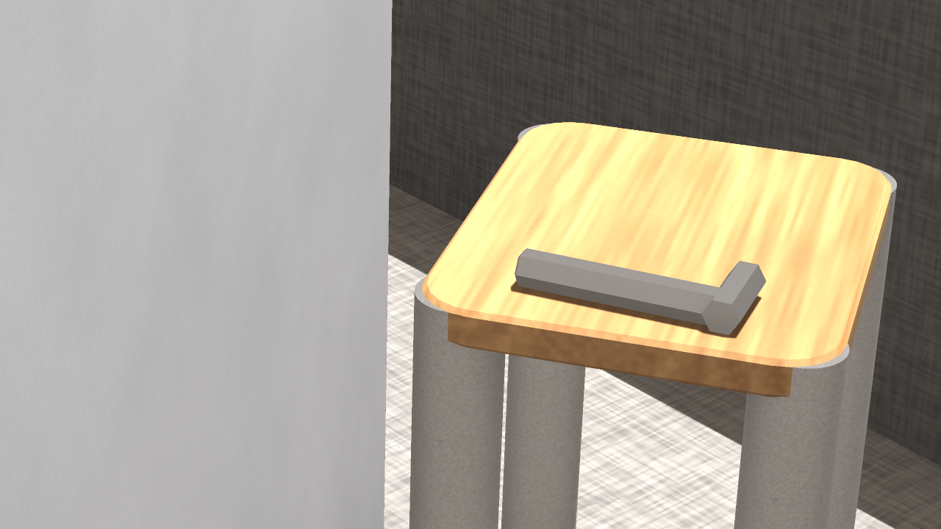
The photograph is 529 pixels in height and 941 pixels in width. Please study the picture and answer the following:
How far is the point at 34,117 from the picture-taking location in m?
0.326

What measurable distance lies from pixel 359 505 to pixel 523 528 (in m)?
0.042

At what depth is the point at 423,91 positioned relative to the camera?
0.746 metres

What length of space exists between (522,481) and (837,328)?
0.127 meters

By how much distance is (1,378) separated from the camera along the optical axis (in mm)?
327

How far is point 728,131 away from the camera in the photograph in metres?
0.646

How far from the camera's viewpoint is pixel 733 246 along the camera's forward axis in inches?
17.84

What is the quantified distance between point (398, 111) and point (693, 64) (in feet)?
0.461

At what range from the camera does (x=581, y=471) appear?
2.012ft

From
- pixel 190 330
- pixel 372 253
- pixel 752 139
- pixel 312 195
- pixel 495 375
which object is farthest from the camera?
pixel 752 139

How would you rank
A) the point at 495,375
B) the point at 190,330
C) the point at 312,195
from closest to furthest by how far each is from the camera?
the point at 190,330
the point at 495,375
the point at 312,195

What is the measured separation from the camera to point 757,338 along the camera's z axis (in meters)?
0.419

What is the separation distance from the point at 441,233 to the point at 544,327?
0.321 metres

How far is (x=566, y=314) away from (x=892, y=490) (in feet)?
0.698

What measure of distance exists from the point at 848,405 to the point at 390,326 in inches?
8.33

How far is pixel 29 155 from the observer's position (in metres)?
0.326

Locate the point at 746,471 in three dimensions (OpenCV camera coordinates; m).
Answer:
(0.051, 0.039, 0.428)

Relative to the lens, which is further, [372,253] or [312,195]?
[372,253]

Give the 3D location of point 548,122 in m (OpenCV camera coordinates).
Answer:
(0.024, -0.044, 0.703)

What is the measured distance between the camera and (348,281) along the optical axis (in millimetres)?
513

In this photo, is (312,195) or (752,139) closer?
(312,195)

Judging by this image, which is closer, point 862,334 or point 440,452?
point 440,452

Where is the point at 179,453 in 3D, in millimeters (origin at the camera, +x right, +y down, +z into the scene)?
(-52, 34, 411)
